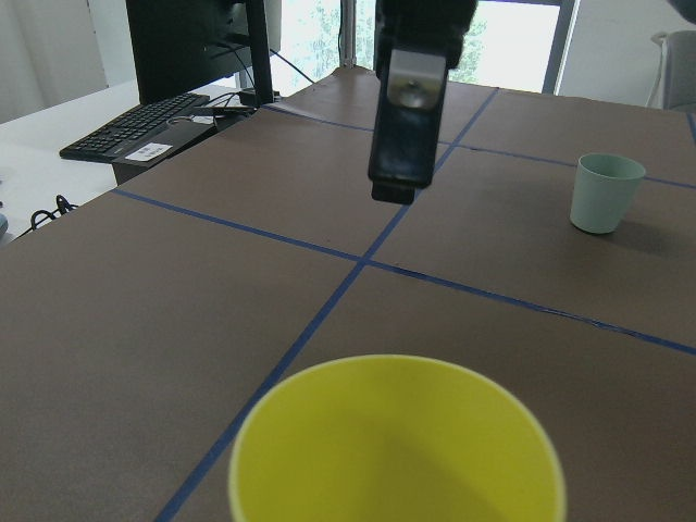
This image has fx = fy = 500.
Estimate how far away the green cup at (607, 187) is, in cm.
64.2
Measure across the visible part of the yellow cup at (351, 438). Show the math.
Real size ~ 7.4 cm
Endpoints: (237, 438), (547, 438)
Size in pixels = 547 - 237 = 310 px
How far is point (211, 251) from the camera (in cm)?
60.4
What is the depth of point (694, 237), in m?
0.648
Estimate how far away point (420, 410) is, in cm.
14.2
